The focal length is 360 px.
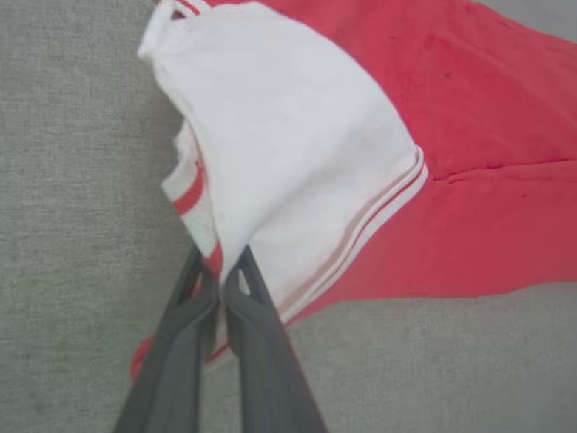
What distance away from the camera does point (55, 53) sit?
0.547ft

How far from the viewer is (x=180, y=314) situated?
7.5 cm

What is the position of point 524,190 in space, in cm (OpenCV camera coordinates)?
(16.2, -1.8, 27.3)

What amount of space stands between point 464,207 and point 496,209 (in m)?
0.030

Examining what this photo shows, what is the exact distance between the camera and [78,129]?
16.1 centimetres

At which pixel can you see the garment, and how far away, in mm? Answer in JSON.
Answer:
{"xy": [470, 152], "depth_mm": 268}

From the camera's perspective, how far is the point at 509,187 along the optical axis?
26.6 cm

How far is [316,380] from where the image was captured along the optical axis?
187mm

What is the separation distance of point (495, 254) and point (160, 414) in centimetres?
25.2

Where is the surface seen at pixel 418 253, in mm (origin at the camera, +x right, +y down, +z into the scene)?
(75, 21, 226)

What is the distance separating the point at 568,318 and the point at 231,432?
0.849 feet

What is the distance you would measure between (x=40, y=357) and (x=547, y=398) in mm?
310

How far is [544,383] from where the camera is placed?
10.37 inches

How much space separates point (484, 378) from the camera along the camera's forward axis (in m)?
0.238

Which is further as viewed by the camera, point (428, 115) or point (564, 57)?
point (564, 57)

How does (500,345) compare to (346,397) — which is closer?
(346,397)

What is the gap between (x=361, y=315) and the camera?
0.206 meters

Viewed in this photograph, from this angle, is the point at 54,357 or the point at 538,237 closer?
the point at 54,357
